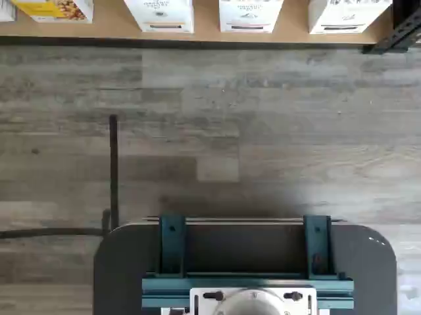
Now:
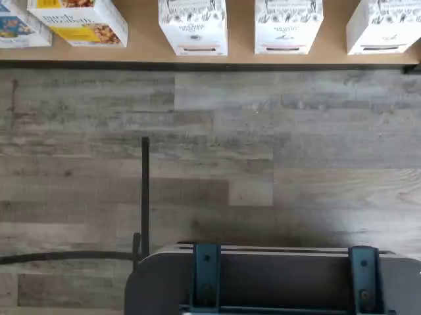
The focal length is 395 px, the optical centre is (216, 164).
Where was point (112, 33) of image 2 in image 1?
[76, 8]
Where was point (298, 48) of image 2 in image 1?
[262, 27]
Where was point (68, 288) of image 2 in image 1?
[38, 264]
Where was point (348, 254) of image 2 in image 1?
[303, 222]
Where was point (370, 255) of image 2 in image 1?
[322, 223]
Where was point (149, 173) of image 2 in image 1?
[118, 150]
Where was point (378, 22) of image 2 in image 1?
[336, 2]
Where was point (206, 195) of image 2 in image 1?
[175, 172]
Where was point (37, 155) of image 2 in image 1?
[2, 133]
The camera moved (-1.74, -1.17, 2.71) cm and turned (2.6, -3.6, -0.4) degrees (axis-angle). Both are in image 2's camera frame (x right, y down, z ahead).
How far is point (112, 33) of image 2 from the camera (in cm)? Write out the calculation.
In image 1: (76, 8)
Lens distortion: small
With the camera's turn undone = (76, 8) rotated by (-2.6, 3.6, 0.4) degrees = (106, 30)
Disparity in x = 106 - 112 = -6 px, too small to triangulate
Estimated depth: about 84.3 cm
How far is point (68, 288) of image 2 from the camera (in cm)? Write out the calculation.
In image 1: (38, 264)
Lens distortion: small
With the camera's turn undone = (38, 264) rotated by (-2.6, 3.6, 0.4) degrees = (64, 279)
Disparity in y = 279 - 288 = -9 px, too small to triangulate
Estimated depth: about 97.8 cm
